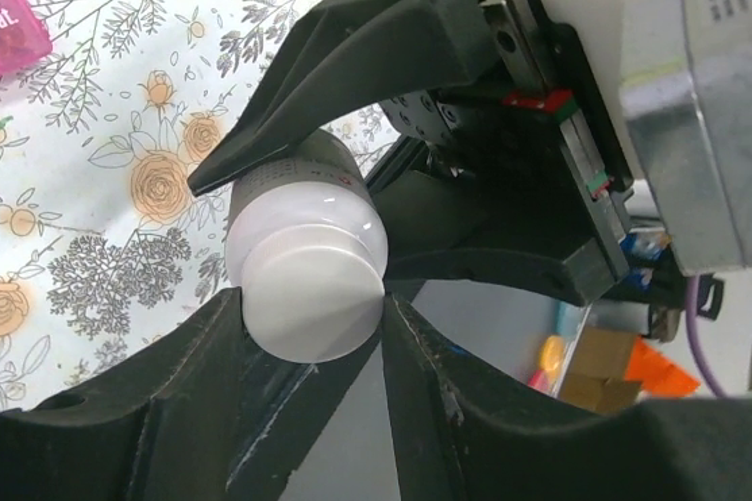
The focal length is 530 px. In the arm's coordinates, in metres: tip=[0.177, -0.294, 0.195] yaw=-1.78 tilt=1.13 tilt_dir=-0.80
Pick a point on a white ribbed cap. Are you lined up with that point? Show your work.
White ribbed cap: at (311, 281)
Where the gripper would land if it went straight down: (312, 303)
Offset right in the picture ≈ -0.009 m
Offset up in the picture ≈ 0.008 m
Picture right, in the arm's axes = (cos(yaw), sin(yaw)) = (cos(-1.78), sin(-1.78)) = (-0.208, -0.978)
Picture up, in the arm's axes = (-sin(yaw), cos(yaw)) = (0.978, -0.208)
Move = offset right · picture right + offset up · picture up = -0.009 · (-0.208, -0.978) + 0.008 · (0.978, -0.208) = (0.010, 0.007) m
Goal = tip + move = (0.177, -0.294) + (0.010, 0.007) = (0.187, -0.287) m
Distance to move = √(0.010² + 0.007²) = 0.012 m
Lined up (within 0.02 m)? 0.012 < 0.02, so yes
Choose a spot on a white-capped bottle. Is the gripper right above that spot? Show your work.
White-capped bottle: at (305, 241)
Where the gripper would land if it went straight down: (312, 303)
Offset right in the picture ≈ -0.011 m
Offset up in the picture ≈ 0.018 m
Picture right, in the arm's axes = (cos(yaw), sin(yaw)) = (cos(-1.78), sin(-1.78)) = (-0.208, -0.978)
Picture up, in the arm's axes = (-sin(yaw), cos(yaw)) = (0.978, -0.208)
Move = offset right · picture right + offset up · picture up = -0.011 · (-0.208, -0.978) + 0.018 · (0.978, -0.208) = (0.020, 0.007) m
Goal = tip + move = (0.177, -0.294) + (0.020, 0.007) = (0.197, -0.287) m
Distance to move = √(0.020² + 0.007²) = 0.021 m
Lined up (within 0.02 m)? 0.021 ≥ 0.02, so no
